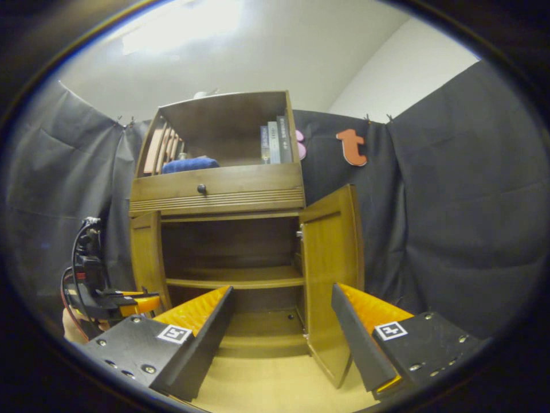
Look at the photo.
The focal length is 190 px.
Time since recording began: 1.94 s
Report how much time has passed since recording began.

1.94 s have passed since recording began.

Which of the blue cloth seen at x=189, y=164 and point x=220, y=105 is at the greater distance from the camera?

point x=220, y=105

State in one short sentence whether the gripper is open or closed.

The gripper is open.

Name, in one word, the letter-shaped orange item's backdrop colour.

Black

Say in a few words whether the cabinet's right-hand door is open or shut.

Wide open

